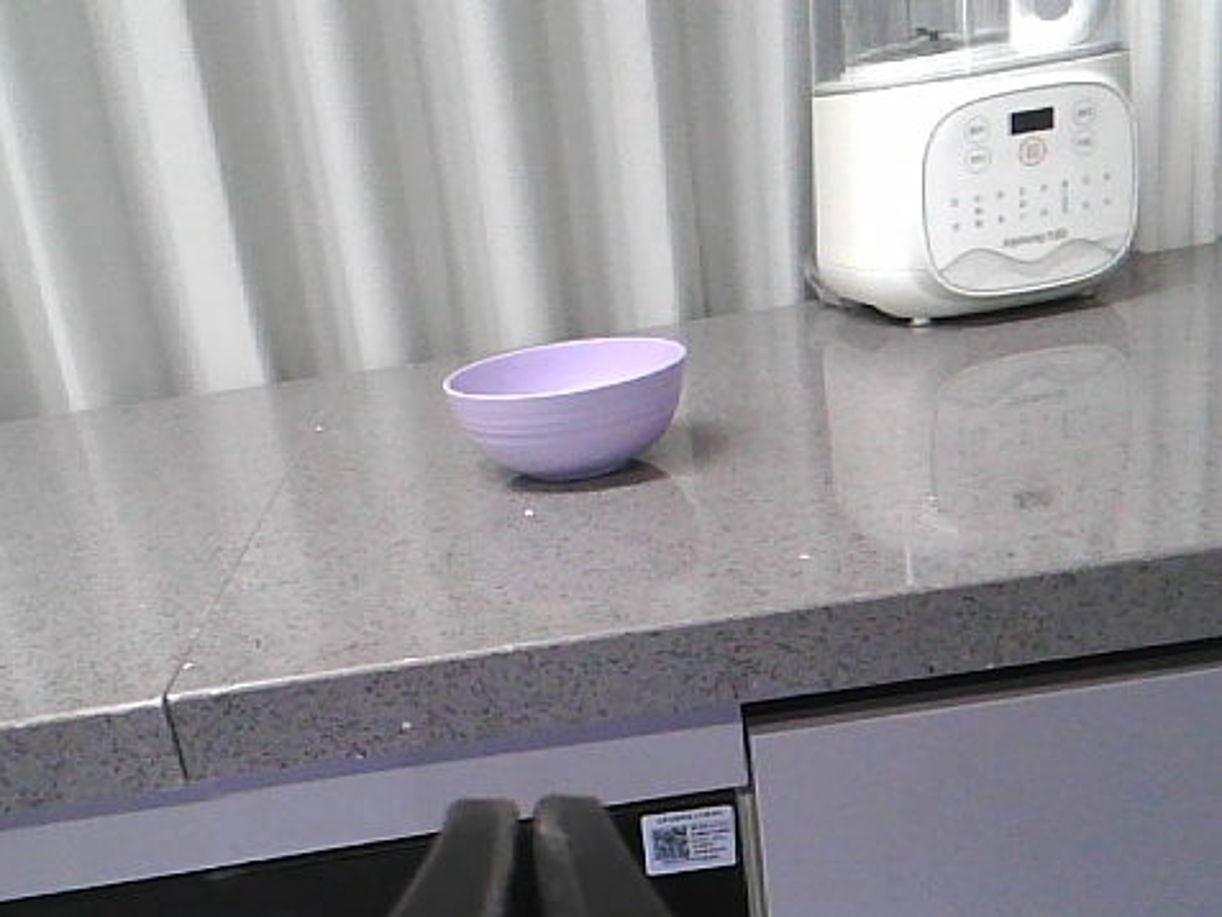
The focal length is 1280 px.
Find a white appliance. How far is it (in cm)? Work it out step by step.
Pixel: (974, 126)
Endpoints: (813, 161), (1136, 161)
Size in pixels = 1136 - 813 = 323 px
Real size ≈ 22.5 cm
Distance from the camera = focal length · real size / size in pixels = 1280 · 22.5 / 323 = 89.2 cm
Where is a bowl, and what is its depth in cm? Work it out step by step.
Pixel: (559, 411)
Endpoints: (464, 430), (681, 390)
Size in pixels = √((681 - 464)² + (430 - 390)²) = 221 px
Real size ≈ 11.7 cm
Distance from the camera = focal length · real size / size in pixels = 1280 · 11.7 / 221 = 67.8 cm
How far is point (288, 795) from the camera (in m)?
0.538
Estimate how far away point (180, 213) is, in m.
1.085
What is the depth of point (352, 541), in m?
0.662
